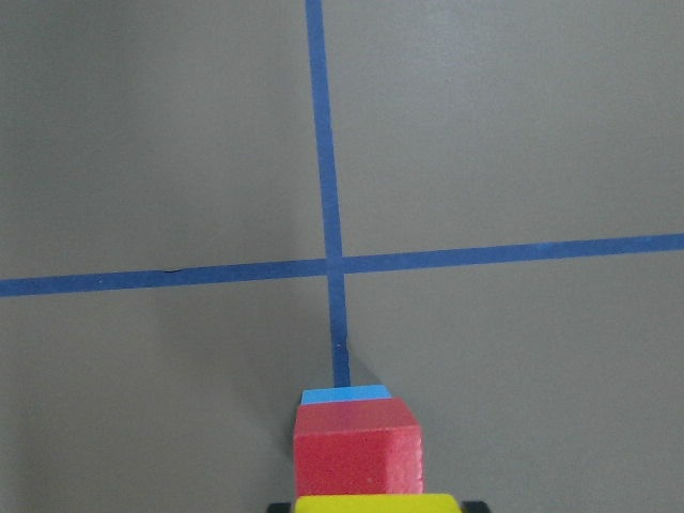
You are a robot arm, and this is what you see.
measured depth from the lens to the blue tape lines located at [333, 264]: 11.6 inches
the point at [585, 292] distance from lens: 11.8 inches
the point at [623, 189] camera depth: 11.9 inches
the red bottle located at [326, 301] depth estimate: not in frame
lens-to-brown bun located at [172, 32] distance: brown bun not found
